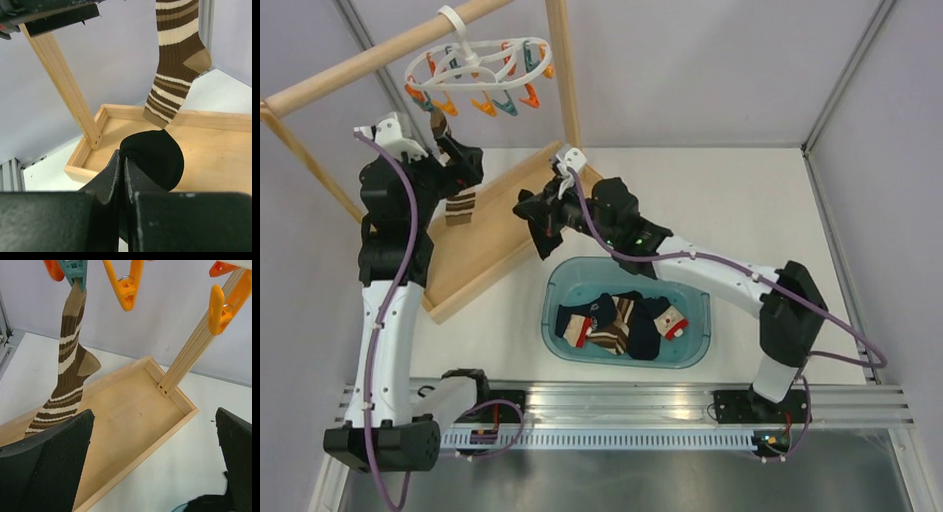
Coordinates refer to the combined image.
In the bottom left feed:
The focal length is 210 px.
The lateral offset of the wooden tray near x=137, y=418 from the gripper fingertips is 5 centimetres to the left.
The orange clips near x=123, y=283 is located 11 centimetres from the end effector's fingertips.
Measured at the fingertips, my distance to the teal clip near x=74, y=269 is 14 centimetres.
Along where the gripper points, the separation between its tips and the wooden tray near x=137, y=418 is 22 centimetres.
